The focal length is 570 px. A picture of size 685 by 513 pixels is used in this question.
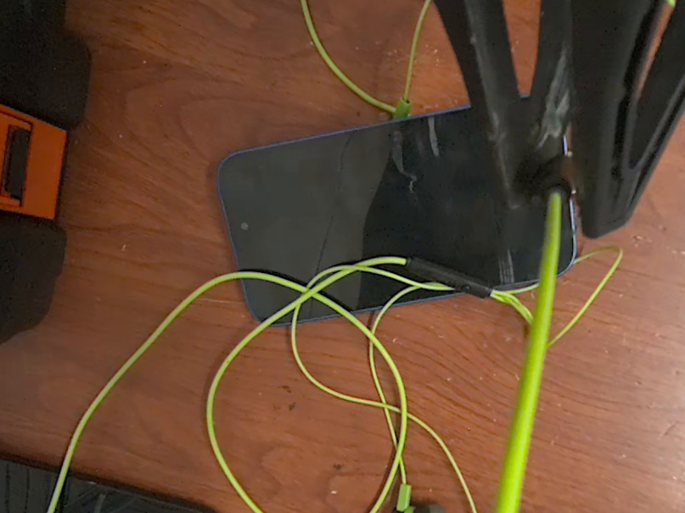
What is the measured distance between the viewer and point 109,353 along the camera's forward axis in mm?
301

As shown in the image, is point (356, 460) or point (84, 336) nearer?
point (356, 460)

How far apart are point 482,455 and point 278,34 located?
0.659 ft

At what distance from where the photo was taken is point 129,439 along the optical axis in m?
0.296

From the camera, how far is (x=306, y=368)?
0.895 ft

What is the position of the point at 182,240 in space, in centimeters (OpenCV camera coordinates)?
(-7.2, -0.4, 29.2)

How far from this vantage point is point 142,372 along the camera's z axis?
29.5 cm

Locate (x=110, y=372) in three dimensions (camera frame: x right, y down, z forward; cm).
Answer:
(-11.0, 5.6, 30.0)

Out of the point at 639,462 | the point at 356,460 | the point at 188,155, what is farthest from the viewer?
the point at 188,155

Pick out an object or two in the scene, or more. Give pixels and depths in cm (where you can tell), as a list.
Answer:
- orange latch (2, 155): 25.2 cm
- yellow-green earphone cord (516, 433)

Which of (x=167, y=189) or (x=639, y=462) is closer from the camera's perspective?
(x=639, y=462)

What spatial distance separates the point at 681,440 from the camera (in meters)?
0.224

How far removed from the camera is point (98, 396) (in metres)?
0.300

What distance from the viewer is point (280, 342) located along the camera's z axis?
27.7 cm

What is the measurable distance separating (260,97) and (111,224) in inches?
3.60

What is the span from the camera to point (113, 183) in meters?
0.303

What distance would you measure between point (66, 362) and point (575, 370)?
0.808 feet

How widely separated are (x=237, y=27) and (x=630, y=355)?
22.4 cm
